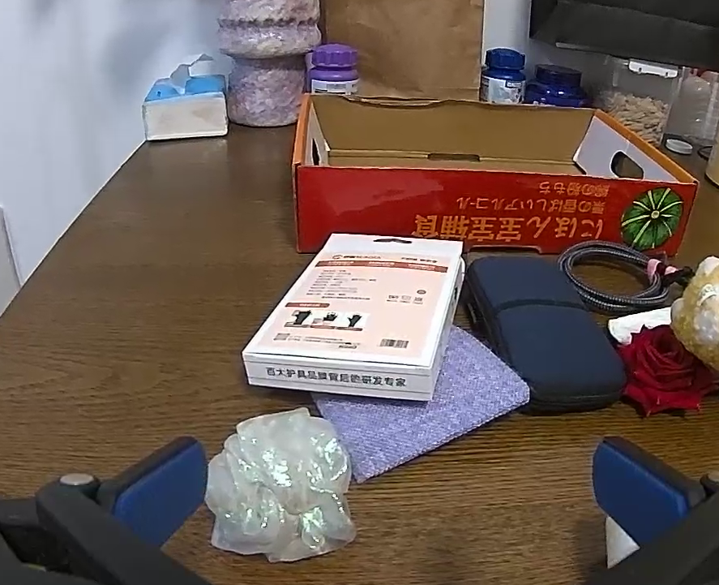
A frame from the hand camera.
When the surface at (501, 498) and the surface at (9, 83) are compared by camera distance, the farther is the surface at (9, 83).
In camera coordinates, the surface at (445, 160) has a depth of 64.5cm.
The image puts the surface at (469, 291) at a depth of 39.3cm.
The camera is separated from the surface at (560, 496) by 26.4cm.
The distance from the camera to the surface at (708, 400) is 31.7cm.
The range from the camera to the surface at (284, 234) is 48.8cm.
